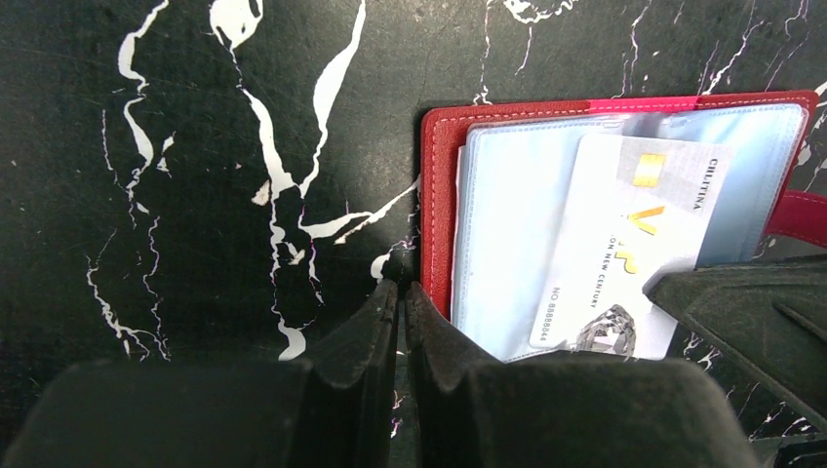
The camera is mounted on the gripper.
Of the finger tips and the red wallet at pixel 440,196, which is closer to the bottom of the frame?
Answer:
the finger tips
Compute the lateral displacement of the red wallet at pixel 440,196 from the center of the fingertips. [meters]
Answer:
right: 0.013 m
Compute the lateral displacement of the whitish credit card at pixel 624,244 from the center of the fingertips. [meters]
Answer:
right: 0.081 m
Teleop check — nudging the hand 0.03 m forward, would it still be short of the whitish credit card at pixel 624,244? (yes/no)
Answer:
no
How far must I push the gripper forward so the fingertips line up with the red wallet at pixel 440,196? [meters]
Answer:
approximately 0.015 m
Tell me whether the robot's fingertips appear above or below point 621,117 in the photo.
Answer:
below
